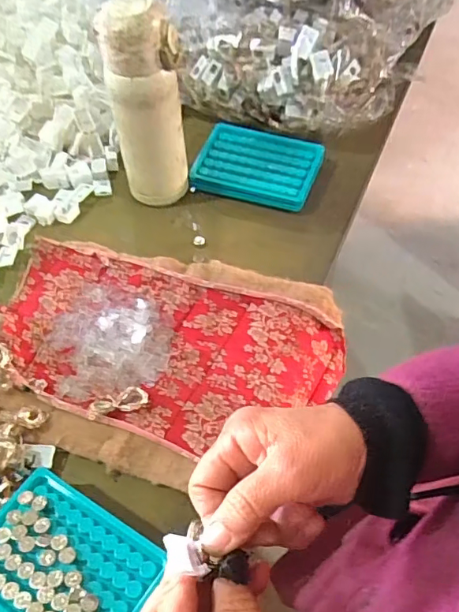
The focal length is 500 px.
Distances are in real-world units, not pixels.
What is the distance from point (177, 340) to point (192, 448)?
0.114 metres

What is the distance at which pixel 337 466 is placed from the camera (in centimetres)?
24.3

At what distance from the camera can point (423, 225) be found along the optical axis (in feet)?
5.235

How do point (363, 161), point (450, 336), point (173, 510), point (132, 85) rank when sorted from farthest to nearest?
point (450, 336)
point (363, 161)
point (132, 85)
point (173, 510)

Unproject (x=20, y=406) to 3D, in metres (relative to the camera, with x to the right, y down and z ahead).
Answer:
(-0.182, 0.090, 0.423)

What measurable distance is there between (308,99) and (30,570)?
55.6 cm

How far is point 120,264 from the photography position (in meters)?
0.532

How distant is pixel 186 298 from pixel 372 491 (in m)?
0.280

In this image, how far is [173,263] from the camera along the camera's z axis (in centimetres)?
53.0

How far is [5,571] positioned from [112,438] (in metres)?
0.129

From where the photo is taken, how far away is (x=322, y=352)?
1.572 feet

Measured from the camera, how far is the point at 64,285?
1.703 ft

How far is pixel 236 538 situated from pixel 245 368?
0.217m

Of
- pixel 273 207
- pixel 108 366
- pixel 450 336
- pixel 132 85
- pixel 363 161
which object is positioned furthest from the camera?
pixel 450 336

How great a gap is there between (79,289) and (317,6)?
1.289ft

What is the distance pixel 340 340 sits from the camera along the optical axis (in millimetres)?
489

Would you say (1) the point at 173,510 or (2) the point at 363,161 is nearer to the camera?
(1) the point at 173,510

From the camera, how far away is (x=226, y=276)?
1.677ft

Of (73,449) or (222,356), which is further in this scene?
(222,356)

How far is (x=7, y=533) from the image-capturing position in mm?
324

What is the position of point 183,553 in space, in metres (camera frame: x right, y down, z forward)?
(-0.024, 0.127, 0.233)

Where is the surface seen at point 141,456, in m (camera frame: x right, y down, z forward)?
(-0.072, 0.125, 0.391)

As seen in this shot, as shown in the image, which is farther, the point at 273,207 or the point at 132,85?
the point at 273,207
